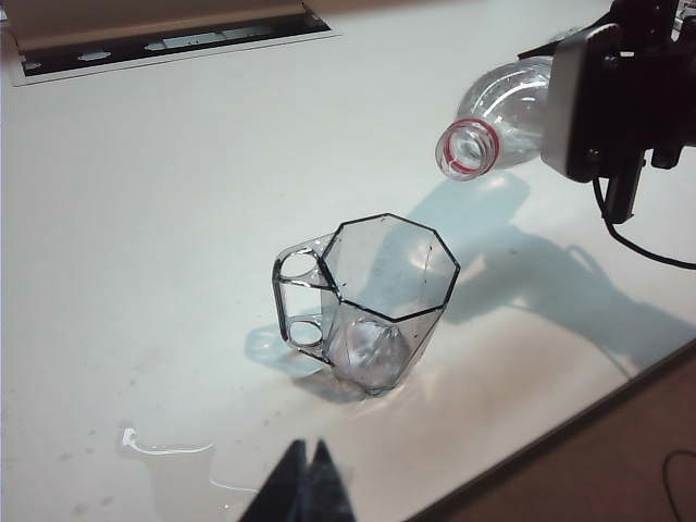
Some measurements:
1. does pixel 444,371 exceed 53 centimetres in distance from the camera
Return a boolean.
False
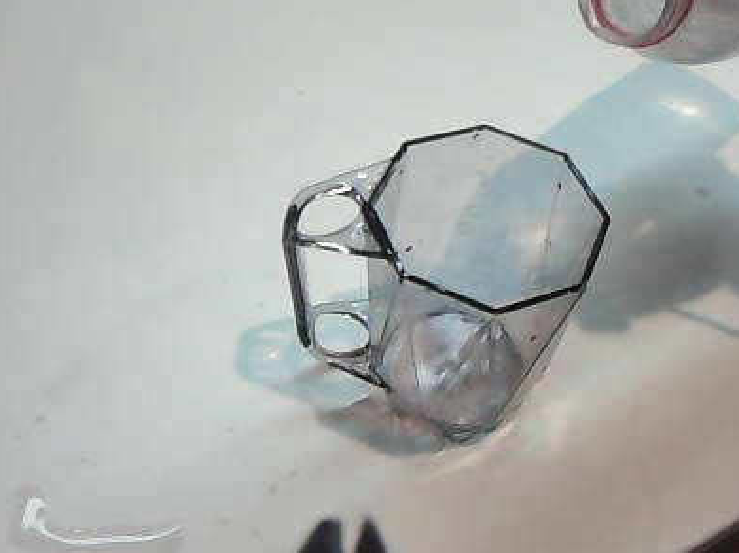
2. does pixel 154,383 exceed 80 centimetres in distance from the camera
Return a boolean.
False
